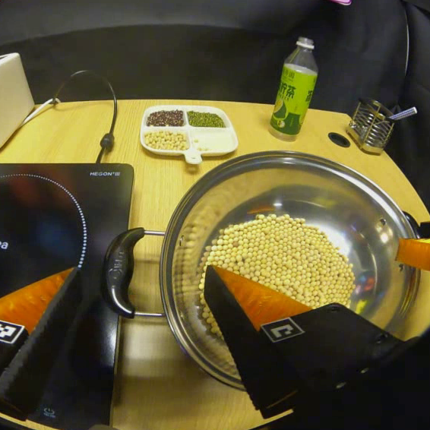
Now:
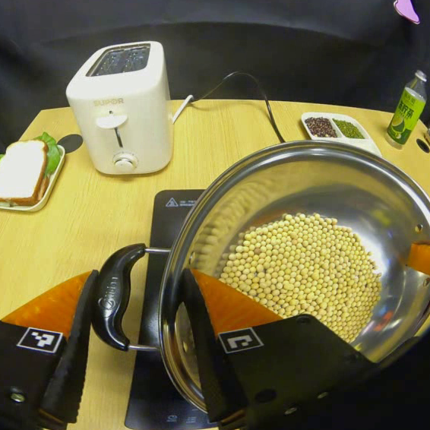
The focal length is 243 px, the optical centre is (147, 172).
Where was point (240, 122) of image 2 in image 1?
[84, 118]
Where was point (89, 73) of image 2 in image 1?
out of view
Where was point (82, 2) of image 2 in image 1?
out of view
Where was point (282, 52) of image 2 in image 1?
[153, 51]
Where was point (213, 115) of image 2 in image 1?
[64, 114]
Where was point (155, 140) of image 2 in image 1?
out of view
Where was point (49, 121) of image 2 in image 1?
out of view
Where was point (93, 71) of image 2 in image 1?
out of view
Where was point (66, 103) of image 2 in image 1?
out of view
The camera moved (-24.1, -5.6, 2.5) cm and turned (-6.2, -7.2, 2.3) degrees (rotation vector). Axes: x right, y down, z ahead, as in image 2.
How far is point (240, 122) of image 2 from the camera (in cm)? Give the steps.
Same point in image 1: (84, 118)
Lens distortion: too large to triangulate
Depth ≈ 41.5 cm
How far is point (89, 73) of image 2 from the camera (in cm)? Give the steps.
Same point in image 1: out of view, so can't triangulate
Depth ≈ 27.7 cm
